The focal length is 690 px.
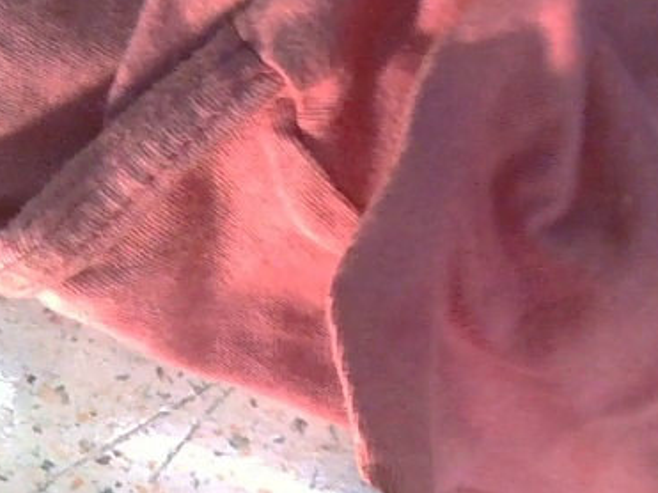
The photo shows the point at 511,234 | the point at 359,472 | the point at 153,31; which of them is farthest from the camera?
the point at 359,472

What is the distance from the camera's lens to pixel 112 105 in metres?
0.12

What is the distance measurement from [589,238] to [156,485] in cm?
10.9

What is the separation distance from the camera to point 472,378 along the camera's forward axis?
147 mm

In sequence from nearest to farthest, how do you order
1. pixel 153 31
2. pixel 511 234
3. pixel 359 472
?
pixel 153 31 < pixel 511 234 < pixel 359 472

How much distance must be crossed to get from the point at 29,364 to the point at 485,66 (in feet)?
0.35

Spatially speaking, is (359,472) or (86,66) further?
(359,472)

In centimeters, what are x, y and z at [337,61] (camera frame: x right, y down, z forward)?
(0.2, -3.1, 11.9)

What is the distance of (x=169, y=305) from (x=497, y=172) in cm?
7.0

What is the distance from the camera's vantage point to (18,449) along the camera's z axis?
0.488 ft

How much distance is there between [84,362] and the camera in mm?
147

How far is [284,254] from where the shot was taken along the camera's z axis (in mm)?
140

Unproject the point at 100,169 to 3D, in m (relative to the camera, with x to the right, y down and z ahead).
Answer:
(-0.037, -0.012, 0.117)

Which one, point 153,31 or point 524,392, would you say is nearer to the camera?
point 153,31

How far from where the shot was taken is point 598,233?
139 millimetres

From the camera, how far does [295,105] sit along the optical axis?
0.12m

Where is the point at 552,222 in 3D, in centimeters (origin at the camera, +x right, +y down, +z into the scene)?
(4.6, -0.5, 13.9)

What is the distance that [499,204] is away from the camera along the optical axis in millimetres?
138

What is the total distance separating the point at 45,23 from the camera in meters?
0.12

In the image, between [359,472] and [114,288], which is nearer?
[114,288]

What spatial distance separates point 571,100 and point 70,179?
0.09 metres

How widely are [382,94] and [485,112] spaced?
0.78 inches

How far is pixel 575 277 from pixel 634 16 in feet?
0.18
